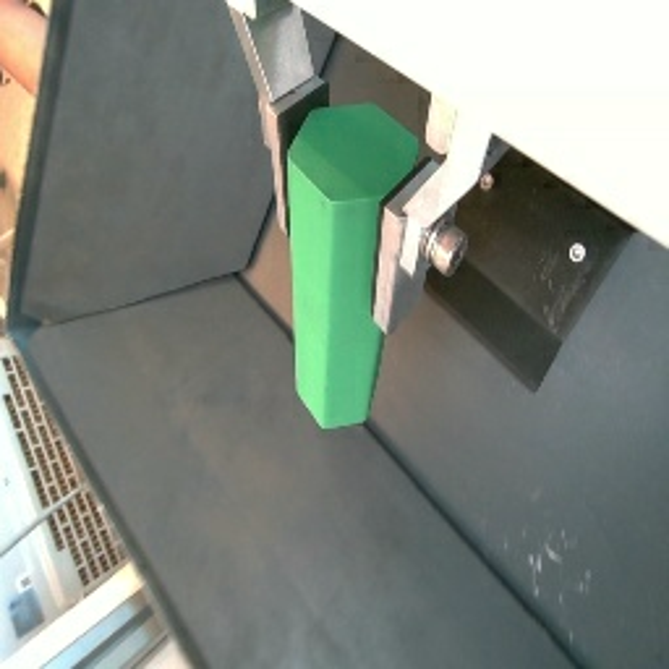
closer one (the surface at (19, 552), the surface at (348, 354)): the surface at (348, 354)
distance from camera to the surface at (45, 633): 36 cm
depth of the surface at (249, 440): 39 cm
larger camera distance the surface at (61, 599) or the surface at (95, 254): the surface at (61, 599)
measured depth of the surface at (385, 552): 35 cm
